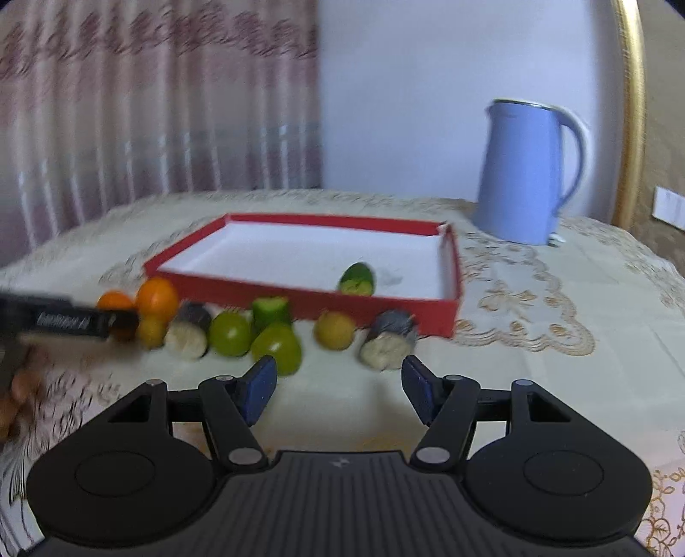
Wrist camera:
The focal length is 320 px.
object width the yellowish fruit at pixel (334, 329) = 2.9 cm
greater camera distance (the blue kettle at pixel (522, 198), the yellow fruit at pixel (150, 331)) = The blue kettle
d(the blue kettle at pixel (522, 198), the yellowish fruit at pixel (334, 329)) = 38.2 cm
